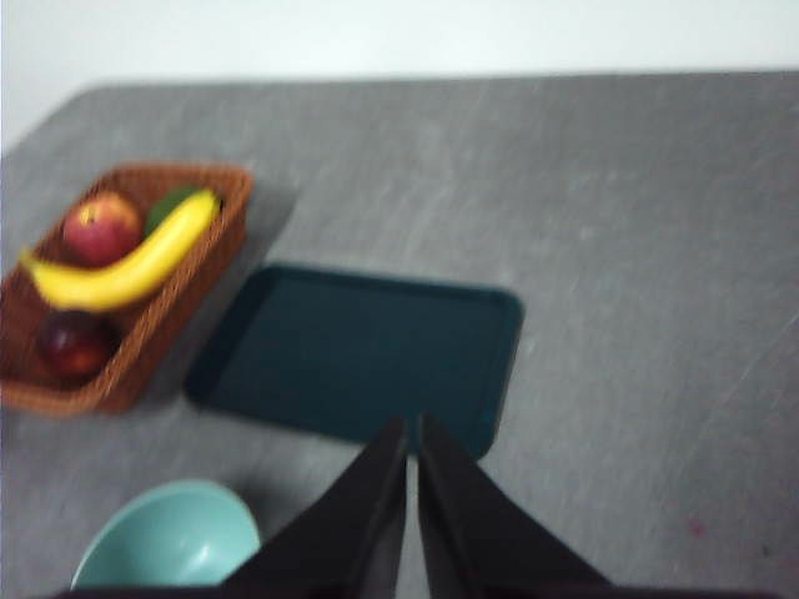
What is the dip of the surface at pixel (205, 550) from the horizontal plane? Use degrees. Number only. 27
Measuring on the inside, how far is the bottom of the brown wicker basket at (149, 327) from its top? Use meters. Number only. 0.054
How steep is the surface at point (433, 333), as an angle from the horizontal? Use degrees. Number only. 0
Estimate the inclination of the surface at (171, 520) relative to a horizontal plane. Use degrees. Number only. 66
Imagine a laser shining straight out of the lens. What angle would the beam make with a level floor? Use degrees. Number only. 49
